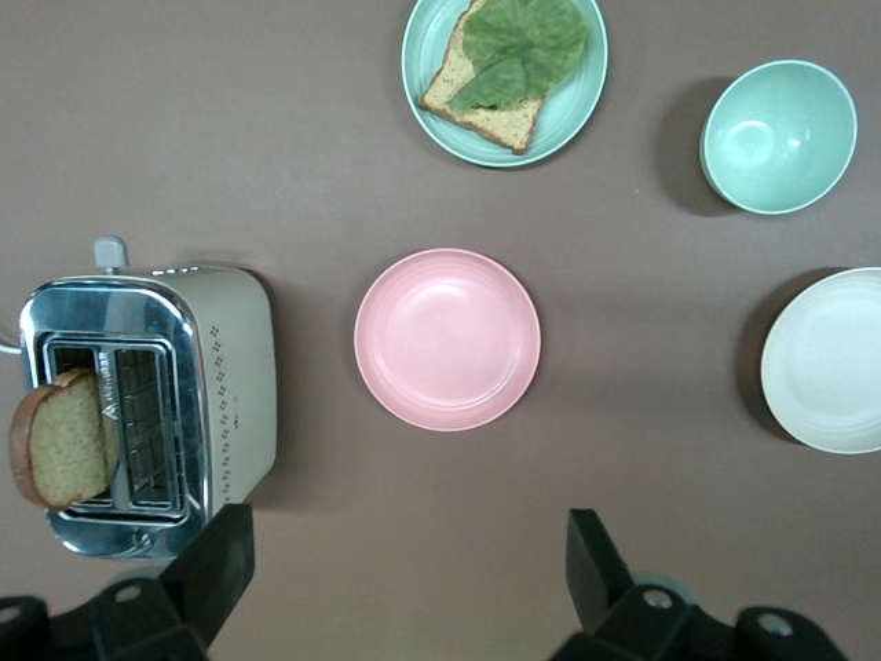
Question: How much approach distance remains between the fingertips and the pink plate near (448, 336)? Roughly is fine.
Answer: 43 cm

Question: Before approaching the toaster, how far must I move horizontally and vertically to be lined up? Roughly is fine.
Answer: 20 cm to the left and 4 cm up

Question: Should the end effector go left or right so it's aligned with the pink plate?
Answer: right

Question: At what distance from the camera does the toaster appear? Roughly is fine.
Answer: 42 cm

